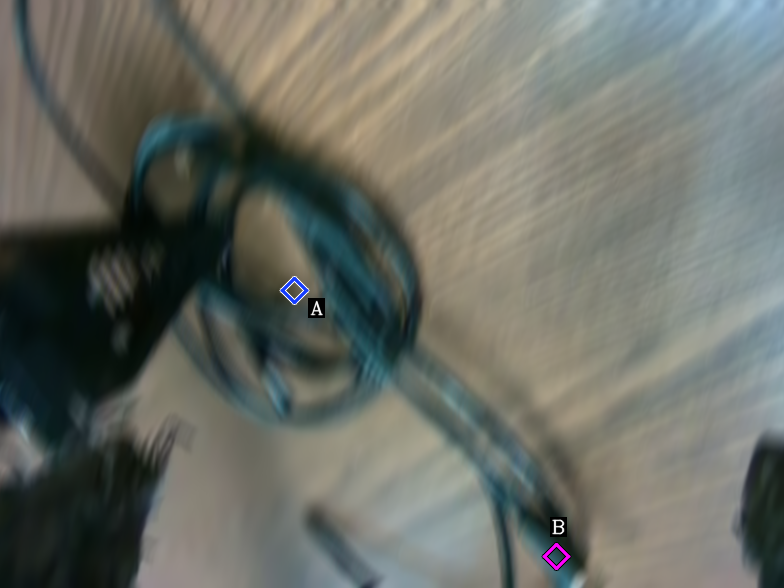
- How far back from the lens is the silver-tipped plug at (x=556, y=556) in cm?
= 24.5
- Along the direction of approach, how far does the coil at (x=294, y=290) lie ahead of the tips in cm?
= 17.6
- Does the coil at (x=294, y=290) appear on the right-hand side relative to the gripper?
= No
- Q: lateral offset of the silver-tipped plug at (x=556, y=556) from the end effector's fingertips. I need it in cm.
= right by 3.9
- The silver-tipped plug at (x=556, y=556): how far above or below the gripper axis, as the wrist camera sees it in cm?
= down by 14.5
